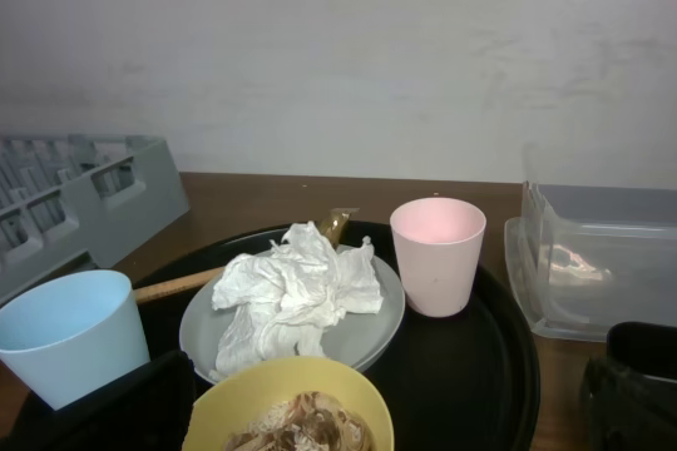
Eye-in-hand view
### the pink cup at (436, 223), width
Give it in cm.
About 6.2 centimetres

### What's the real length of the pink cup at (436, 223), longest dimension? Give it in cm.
About 10.2 centimetres

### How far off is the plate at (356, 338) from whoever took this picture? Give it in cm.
About 33.2 centimetres

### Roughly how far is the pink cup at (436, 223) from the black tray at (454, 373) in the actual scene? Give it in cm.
About 13.0 centimetres

